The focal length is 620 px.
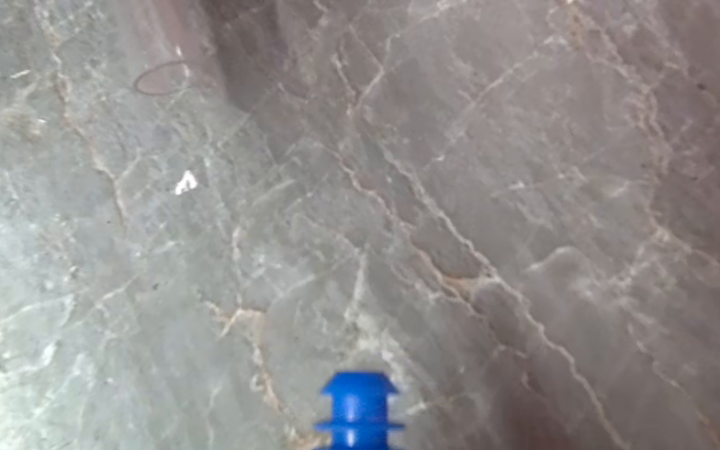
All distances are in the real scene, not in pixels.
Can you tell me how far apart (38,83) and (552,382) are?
5.70 inches

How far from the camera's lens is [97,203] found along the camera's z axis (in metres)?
0.15

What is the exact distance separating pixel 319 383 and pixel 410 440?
0.02 meters

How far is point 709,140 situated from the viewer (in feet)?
0.53

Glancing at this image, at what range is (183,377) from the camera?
0.15m

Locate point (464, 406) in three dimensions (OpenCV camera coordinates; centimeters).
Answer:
(2.4, 3.8, 14.8)

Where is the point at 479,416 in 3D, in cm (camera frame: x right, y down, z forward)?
(2.7, 4.0, 14.8)

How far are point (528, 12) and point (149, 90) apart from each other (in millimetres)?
102

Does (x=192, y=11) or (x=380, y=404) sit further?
(x=192, y=11)

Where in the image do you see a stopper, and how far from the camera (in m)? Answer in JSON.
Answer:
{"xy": [356, 444], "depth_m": 0.094}

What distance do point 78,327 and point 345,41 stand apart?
93 millimetres

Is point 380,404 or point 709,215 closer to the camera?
point 380,404

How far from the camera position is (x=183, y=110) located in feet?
0.51

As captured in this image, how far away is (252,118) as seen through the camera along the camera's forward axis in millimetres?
156

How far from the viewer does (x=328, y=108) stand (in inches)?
6.19

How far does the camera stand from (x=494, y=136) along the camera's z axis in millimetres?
158

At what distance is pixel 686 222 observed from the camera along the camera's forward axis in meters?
0.16
